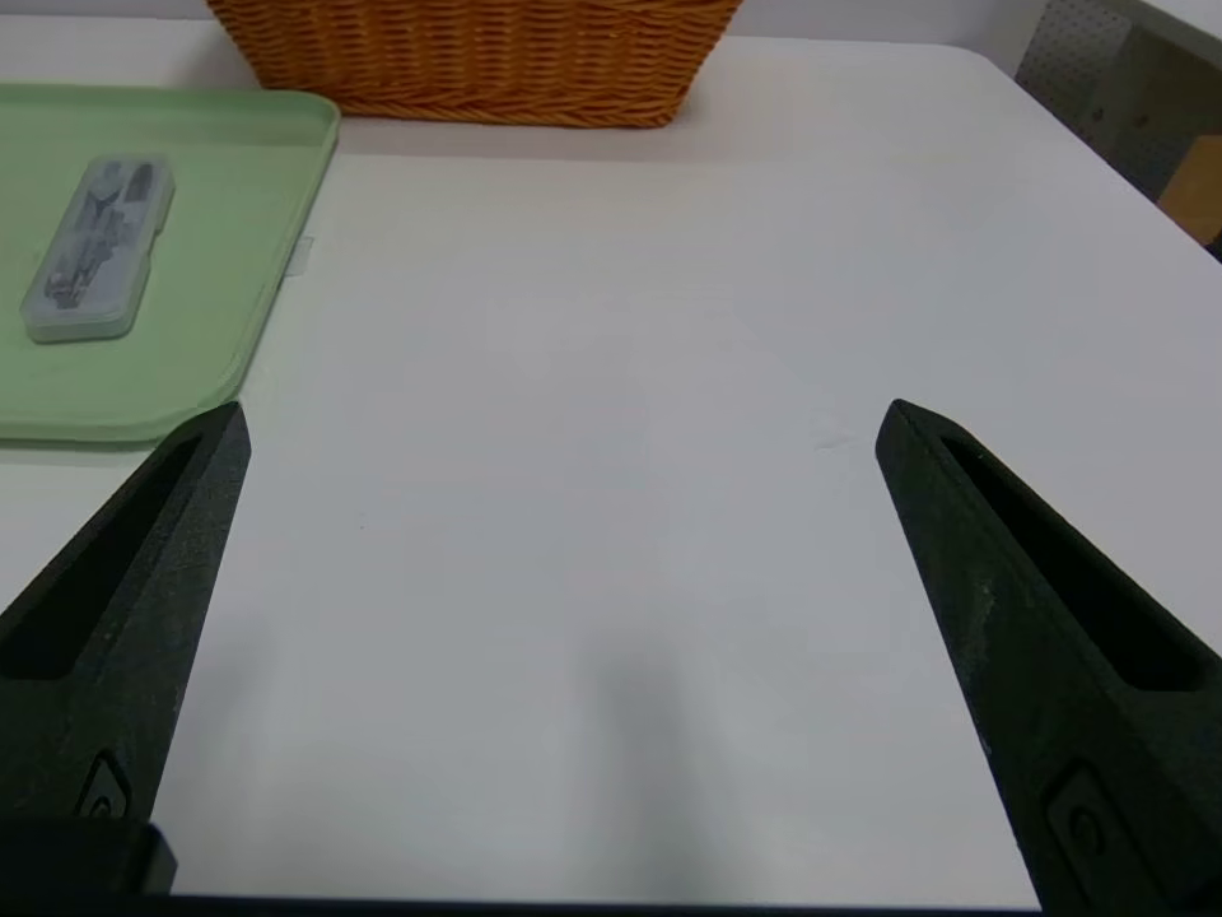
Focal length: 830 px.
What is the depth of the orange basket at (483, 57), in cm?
42.6
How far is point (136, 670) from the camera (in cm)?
8.1
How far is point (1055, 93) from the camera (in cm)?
85.5
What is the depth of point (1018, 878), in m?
0.172
